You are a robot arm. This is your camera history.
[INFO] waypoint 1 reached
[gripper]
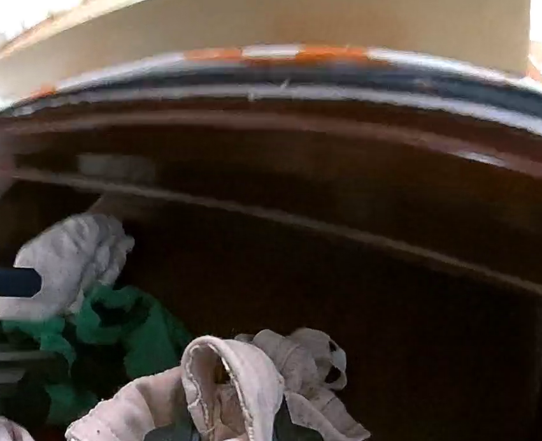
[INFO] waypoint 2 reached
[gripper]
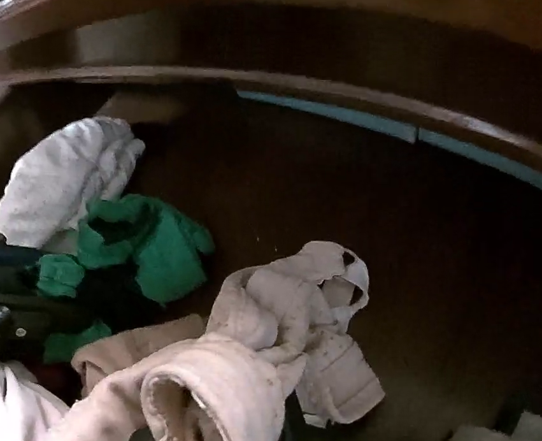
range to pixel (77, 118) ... 11.3 inches.
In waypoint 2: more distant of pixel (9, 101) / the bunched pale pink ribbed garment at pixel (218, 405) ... Pixel (9, 101).
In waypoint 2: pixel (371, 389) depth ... 5.4 inches.
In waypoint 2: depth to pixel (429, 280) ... 6.5 inches.
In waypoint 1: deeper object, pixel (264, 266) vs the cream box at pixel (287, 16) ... Pixel (264, 266).
